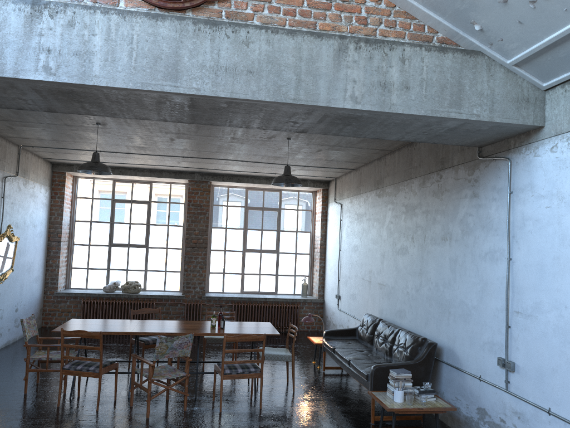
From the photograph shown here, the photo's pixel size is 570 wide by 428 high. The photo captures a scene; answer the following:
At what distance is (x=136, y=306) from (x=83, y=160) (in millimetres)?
3627

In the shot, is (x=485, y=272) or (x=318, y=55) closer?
(x=318, y=55)

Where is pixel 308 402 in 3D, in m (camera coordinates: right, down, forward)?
(0.33, 2.63, 6.90)

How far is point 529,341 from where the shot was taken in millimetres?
4800

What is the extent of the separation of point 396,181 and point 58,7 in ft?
19.1

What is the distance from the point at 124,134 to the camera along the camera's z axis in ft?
27.0

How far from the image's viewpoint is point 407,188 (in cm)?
789

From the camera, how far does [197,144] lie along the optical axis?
8.75m

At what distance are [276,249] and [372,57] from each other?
9.32 meters

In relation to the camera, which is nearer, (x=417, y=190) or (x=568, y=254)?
(x=568, y=254)

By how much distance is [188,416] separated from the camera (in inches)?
242

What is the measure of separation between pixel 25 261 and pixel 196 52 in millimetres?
8071

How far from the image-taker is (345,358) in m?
7.23

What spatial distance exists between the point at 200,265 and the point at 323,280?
10.5 ft

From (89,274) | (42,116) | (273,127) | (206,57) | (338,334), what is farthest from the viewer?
(89,274)

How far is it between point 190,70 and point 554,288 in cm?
378

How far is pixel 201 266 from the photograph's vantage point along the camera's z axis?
12.3 meters

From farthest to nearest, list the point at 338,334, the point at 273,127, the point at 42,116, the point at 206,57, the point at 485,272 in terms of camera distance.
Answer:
the point at 338,334 > the point at 42,116 > the point at 485,272 > the point at 273,127 > the point at 206,57

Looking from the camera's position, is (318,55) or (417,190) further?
(417,190)

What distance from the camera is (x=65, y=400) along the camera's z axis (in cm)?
652

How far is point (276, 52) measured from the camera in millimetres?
4339

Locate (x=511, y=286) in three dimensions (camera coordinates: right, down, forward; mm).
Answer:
(2348, 754, 5121)

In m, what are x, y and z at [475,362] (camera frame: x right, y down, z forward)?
(2.20, 1.71, 5.70)
